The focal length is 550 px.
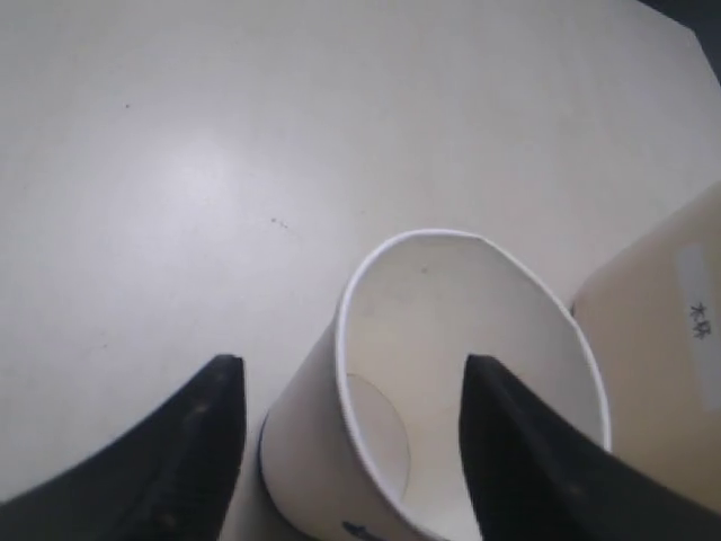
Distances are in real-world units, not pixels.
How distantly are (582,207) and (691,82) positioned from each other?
282mm

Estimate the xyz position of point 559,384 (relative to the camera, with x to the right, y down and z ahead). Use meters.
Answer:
(0.052, 0.036, 0.146)

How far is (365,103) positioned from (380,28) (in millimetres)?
71

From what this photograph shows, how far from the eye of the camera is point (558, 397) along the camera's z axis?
14.6 cm

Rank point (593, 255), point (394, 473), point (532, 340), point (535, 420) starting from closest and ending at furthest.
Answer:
point (535, 420), point (532, 340), point (394, 473), point (593, 255)

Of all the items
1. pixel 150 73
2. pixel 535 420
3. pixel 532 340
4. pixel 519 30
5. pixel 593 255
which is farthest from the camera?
pixel 519 30

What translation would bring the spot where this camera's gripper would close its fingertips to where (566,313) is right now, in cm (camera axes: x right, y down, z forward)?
(5.5, -1.4, 2.8)

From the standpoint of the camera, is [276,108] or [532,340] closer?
[532,340]

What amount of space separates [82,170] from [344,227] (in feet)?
0.337

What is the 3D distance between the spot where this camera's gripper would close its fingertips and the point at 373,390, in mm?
89

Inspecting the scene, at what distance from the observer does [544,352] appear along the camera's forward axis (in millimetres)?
151

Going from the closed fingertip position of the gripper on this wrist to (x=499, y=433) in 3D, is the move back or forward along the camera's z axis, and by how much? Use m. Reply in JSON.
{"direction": "back", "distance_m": 0.025}

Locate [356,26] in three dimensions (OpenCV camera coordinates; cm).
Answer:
(-0.1, -12.9, 32.7)

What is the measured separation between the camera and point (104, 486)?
0.069 metres

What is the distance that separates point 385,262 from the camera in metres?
0.141

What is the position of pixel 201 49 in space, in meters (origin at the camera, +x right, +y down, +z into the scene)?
(-0.074, -0.092, 0.260)

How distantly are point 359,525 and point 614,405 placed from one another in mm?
139

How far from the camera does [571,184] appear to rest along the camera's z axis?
33.8 cm

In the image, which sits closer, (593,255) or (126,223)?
(126,223)

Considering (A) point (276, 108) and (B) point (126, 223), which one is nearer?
(B) point (126, 223)

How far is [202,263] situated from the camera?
20.3 centimetres

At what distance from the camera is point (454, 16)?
0.385m

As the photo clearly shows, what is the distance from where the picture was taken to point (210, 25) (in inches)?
10.69

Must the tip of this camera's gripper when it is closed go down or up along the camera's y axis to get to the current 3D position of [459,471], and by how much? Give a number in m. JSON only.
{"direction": "down", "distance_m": 0.035}

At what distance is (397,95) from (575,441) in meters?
0.252

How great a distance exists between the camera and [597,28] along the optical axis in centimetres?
48.4

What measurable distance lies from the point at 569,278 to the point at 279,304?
161mm
